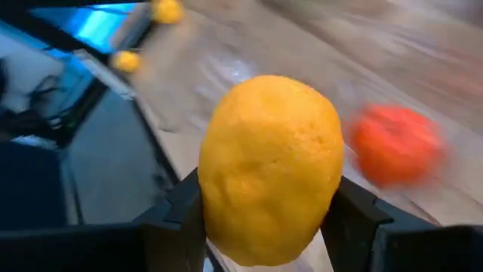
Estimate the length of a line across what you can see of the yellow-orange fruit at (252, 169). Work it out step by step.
Actual size ≈ 4.7 cm
Opposite edges: (199, 163), (339, 180)
Apparent size = √((339 - 199)² + (180 - 163)²) = 141 px
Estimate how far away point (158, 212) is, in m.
0.07
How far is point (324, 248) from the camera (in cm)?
28.3
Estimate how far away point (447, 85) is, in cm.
26.4
